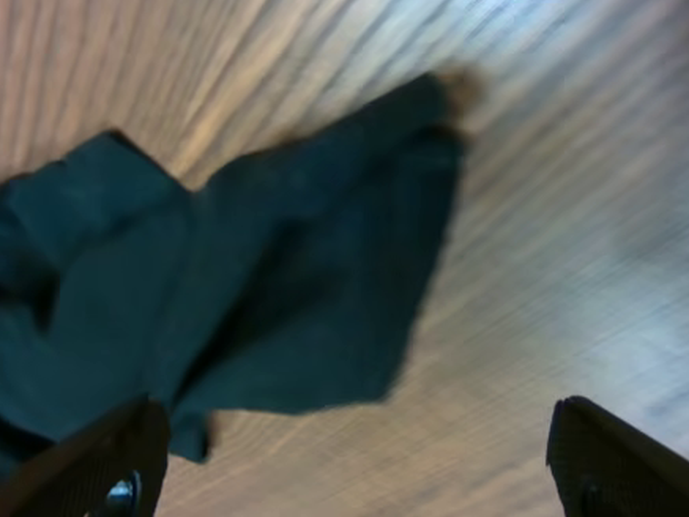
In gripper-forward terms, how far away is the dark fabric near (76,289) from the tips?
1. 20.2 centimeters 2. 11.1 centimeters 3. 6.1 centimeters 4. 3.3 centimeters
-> 2. 11.1 centimeters
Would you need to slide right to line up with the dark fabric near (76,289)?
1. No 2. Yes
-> 1. No
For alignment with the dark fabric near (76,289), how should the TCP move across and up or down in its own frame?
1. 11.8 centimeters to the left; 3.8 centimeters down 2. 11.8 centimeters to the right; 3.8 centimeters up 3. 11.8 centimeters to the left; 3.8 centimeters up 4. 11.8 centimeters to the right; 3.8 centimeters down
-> 1. 11.8 centimeters to the left; 3.8 centimeters down
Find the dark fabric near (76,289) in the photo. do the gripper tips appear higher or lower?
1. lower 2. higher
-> 1. lower
